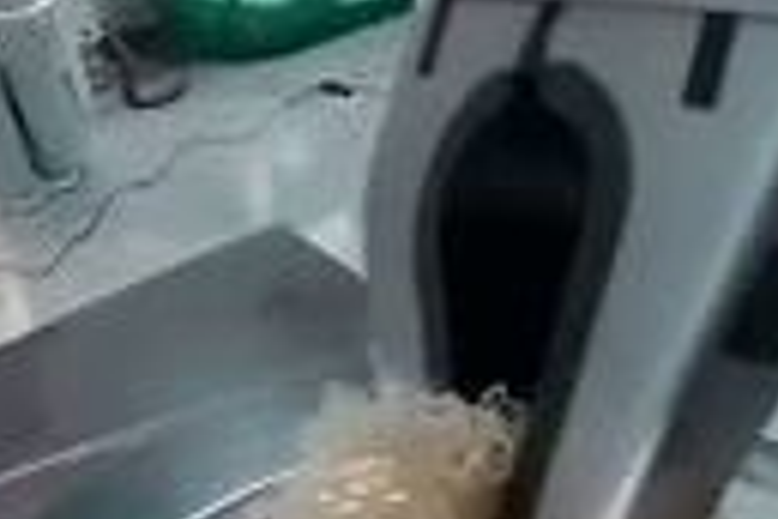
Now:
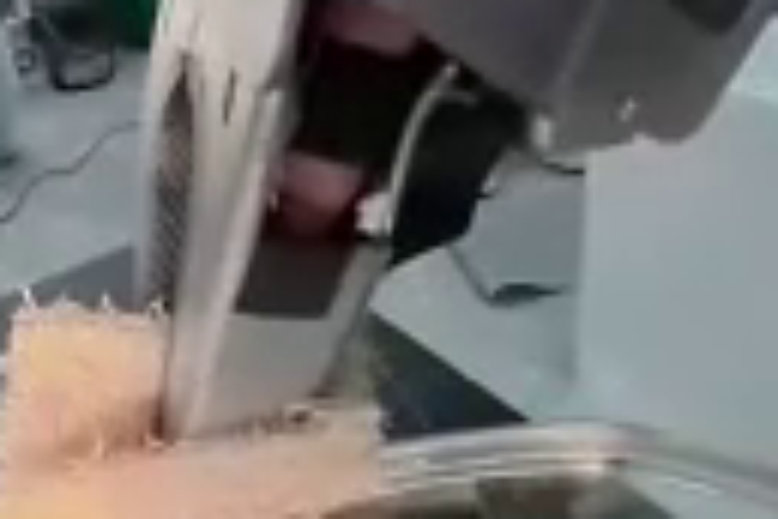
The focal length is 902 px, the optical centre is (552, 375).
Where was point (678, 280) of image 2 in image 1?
hidden
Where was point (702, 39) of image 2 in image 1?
moved
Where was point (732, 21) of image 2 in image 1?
moved
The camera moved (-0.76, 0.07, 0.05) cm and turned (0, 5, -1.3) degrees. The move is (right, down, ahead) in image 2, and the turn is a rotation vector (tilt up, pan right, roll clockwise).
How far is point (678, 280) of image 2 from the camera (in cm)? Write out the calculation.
In image 1: hidden, so can't triangulate
Depth ≈ 121.4 cm
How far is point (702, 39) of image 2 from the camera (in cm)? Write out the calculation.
In image 1: it moved, so can't triangulate
Depth ≈ 18.2 cm
